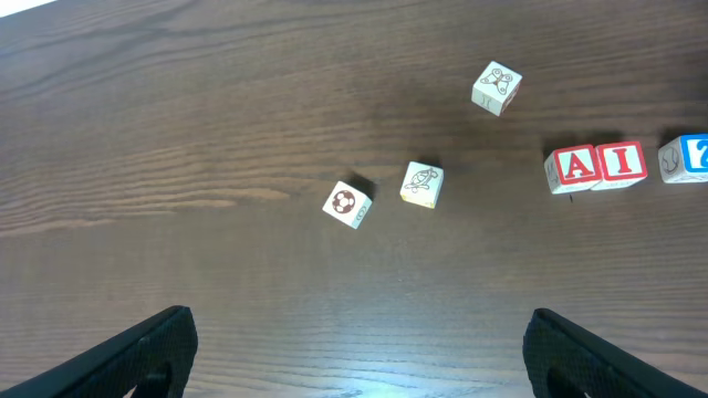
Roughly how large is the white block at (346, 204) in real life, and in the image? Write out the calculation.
Real span ≈ 3.6 cm
Edge pixels: (331, 195), (365, 215)
Apparent span = sqrt((365 - 331)^2 + (215 - 195)^2) = 39 px
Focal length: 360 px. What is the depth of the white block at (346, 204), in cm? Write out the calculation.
Distance = focal length * real span / apparent span = 360 * 3.6 / 39 = 33.2 cm
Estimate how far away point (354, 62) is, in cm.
38.1
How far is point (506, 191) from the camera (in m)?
0.32
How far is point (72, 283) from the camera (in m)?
0.41
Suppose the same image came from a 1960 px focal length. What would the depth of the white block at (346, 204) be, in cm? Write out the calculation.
Distance = focal length * real span / apparent span = 1960 * 3.6 / 39 = 180.9 cm
